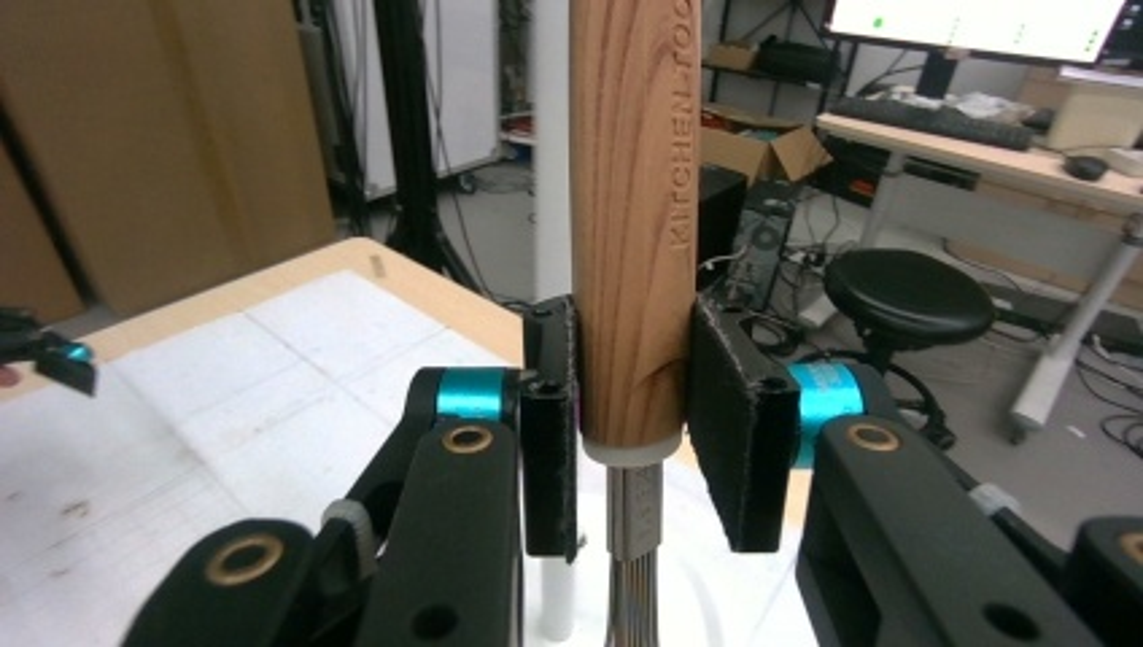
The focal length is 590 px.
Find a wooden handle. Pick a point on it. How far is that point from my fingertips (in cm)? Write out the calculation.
Where the fingertips would meet: at (617, 357), depth ~ 11.2 cm
Wooden handle: at (632, 33), depth ~ 8.3 cm
Ahead = object depth - fingertip depth = 8.3 - 11.2 = -2.9 cm
Right of the fingertips ~ 0.0 cm
Down from the fingertips ~ -4.8 cm
Distance = sqrt(ahead**2 + right**2 + down**2) = sqrt((-2.9)**2 + 0.0**2 + (-4.8)**2) = 5.6 cm
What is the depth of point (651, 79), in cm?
8.5
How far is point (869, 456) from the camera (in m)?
0.06
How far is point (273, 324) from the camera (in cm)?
62.2
